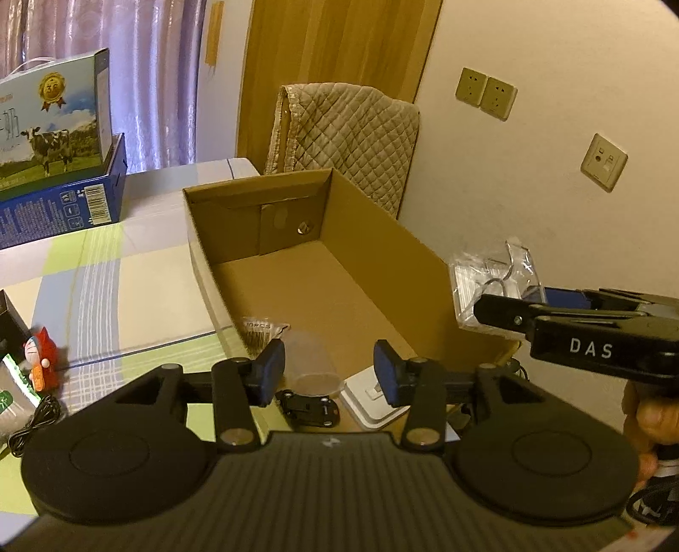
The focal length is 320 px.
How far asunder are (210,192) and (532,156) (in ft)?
2.129

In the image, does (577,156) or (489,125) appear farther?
(489,125)

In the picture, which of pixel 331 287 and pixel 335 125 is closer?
pixel 331 287

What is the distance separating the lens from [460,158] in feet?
2.453

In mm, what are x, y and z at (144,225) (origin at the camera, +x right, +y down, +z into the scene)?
(-317, -75, 469)

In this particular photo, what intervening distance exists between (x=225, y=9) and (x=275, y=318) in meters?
0.879

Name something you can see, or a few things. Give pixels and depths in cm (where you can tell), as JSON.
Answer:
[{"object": "black cable", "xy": [34, 425]}, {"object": "red figurine", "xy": [43, 357]}, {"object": "small packet", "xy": [263, 331]}, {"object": "clear plastic cup", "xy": [312, 365]}, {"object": "white charger", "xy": [374, 399], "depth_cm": 29.5}, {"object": "open cardboard box", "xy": [382, 238], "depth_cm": 38.7}]

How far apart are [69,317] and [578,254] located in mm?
903

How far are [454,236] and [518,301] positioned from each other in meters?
0.719

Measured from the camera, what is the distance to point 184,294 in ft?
1.277

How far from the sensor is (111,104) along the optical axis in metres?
1.009

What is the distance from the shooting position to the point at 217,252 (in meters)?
0.422

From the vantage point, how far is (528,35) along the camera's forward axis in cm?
46.0

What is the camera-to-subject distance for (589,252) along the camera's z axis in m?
0.499

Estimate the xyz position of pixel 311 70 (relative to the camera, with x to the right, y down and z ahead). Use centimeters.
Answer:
(-4.4, -46.0, 63.1)

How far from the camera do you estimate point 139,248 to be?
430 mm

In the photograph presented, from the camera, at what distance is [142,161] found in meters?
1.259

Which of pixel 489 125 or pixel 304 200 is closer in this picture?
pixel 304 200
